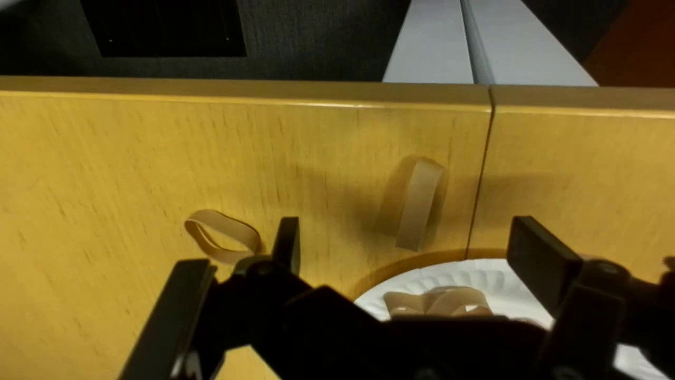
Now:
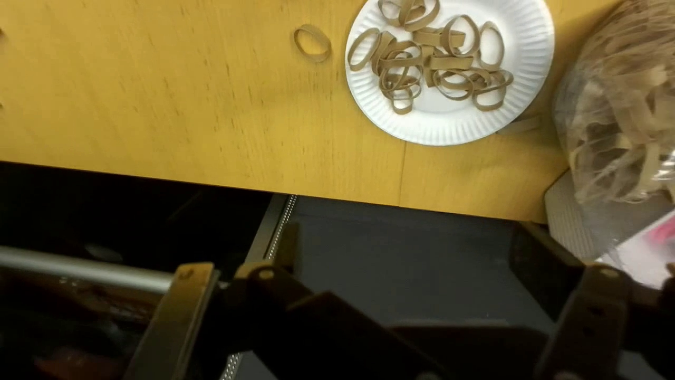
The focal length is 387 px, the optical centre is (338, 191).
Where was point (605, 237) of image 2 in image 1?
out of view
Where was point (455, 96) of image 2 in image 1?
out of view
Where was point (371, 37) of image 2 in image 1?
hidden
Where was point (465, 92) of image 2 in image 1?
out of view
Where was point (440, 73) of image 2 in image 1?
out of view
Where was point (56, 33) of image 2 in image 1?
out of view
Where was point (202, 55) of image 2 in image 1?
[123, 307]
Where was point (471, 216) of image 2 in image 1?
out of view
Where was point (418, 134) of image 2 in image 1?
out of view
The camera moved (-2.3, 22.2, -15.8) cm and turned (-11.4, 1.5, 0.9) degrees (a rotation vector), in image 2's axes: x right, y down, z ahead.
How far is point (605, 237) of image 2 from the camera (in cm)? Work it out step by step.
Match in image 1: out of view, so can't triangulate
Depth ~ 37.0 cm
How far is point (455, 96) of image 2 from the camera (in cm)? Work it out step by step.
Match in image 1: out of view, so can't triangulate
Depth ~ 48.6 cm
